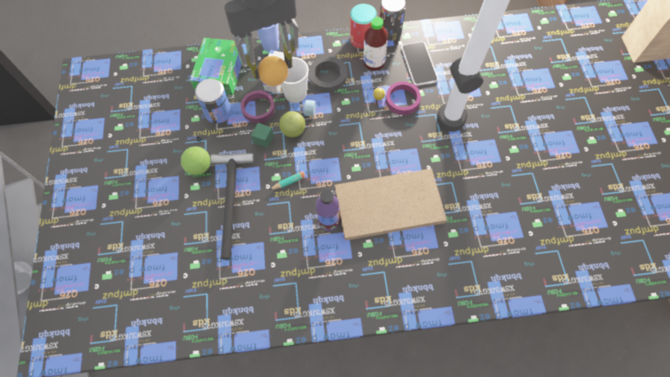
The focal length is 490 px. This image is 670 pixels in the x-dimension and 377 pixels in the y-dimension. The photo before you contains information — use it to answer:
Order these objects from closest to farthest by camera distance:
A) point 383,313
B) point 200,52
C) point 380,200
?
point 383,313
point 380,200
point 200,52

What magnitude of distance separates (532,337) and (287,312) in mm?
1055

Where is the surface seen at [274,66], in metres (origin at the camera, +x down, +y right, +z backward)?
(-0.236, -0.118, -0.953)

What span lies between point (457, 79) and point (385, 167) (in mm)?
289

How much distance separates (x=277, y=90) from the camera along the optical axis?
4.606 ft

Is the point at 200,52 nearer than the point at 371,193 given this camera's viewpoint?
No

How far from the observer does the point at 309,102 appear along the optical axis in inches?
52.96

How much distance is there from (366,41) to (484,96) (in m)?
0.369

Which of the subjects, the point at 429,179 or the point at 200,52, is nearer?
the point at 429,179

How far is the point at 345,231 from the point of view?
1.208 metres

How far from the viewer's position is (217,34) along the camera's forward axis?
2403 mm

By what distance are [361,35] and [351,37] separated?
0.045 meters

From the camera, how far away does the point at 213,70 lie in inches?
54.63

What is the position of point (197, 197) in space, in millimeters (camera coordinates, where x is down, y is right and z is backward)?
(24, -358, -1279)

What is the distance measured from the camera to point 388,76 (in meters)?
1.430

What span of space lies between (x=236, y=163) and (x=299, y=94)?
0.258 meters

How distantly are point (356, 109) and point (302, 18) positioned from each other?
1.238 metres

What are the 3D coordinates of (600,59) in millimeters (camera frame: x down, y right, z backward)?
(-376, 776, -1439)

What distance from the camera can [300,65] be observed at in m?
1.346

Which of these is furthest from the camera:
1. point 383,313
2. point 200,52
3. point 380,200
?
point 200,52

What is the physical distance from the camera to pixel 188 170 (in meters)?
1.263

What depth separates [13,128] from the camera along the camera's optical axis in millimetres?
2197
